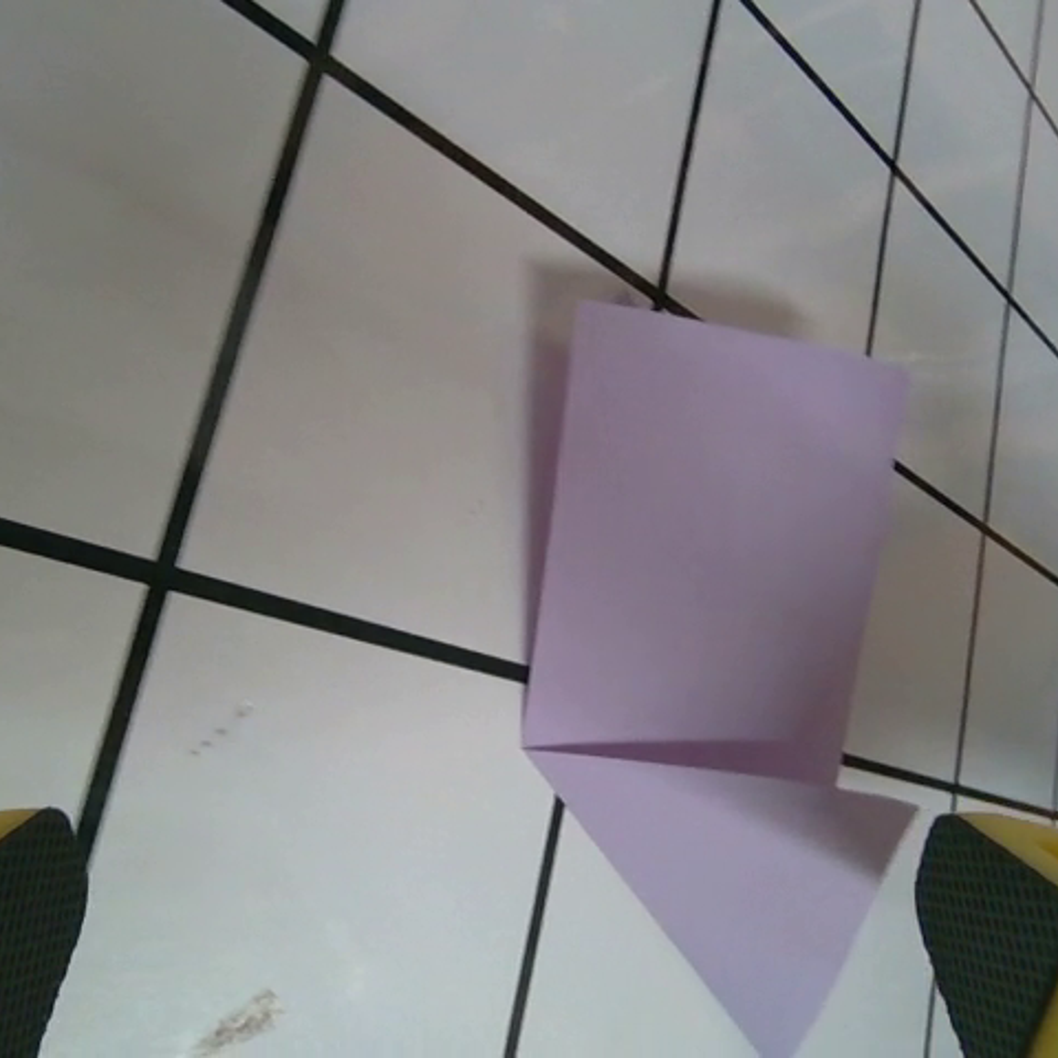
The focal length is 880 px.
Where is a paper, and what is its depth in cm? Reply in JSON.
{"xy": [724, 479], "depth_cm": 23.3}
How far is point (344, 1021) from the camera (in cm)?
16.1
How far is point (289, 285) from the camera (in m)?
0.157
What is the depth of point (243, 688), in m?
0.150
